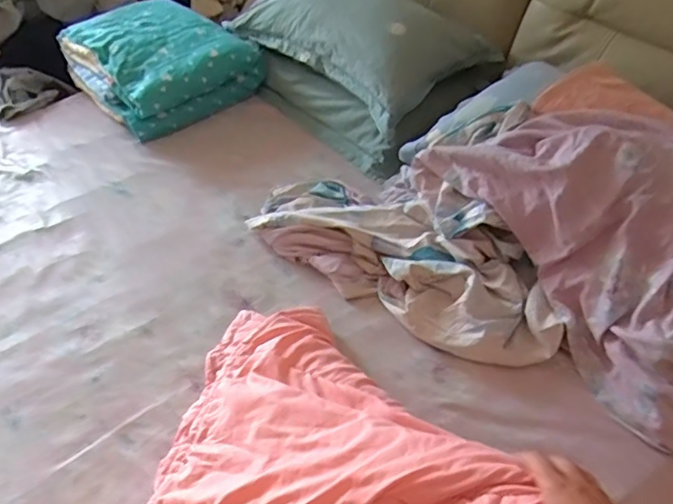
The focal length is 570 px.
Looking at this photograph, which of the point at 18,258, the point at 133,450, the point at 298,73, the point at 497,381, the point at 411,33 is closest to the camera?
the point at 133,450

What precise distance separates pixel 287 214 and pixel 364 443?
63.7cm

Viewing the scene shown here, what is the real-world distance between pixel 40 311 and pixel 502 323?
0.894 meters

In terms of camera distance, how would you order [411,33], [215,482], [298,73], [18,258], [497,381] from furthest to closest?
1. [298,73]
2. [411,33]
3. [18,258]
4. [497,381]
5. [215,482]

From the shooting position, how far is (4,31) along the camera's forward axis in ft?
5.351

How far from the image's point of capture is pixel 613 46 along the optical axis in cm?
134.0

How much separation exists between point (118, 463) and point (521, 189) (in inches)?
33.89

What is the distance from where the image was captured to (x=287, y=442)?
76.5 cm

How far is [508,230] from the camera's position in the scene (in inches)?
44.67

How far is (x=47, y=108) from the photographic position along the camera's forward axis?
1576mm

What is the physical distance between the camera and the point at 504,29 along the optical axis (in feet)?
5.688

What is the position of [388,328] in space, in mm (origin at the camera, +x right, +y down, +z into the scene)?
(103, 155, 1135)

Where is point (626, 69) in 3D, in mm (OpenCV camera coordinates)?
(655, -410, 1367)

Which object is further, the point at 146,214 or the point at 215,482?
the point at 146,214

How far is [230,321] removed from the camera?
1115mm

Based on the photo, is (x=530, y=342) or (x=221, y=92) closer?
(x=530, y=342)

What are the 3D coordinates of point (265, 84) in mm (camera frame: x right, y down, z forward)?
(-197, -459, 1610)

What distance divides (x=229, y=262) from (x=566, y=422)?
722mm

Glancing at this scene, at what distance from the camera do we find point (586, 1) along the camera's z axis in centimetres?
135.3

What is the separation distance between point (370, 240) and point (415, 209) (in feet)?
0.441

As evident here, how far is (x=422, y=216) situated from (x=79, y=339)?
74.1 cm

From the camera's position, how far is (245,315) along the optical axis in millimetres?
1103

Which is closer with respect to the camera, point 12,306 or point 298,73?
point 12,306
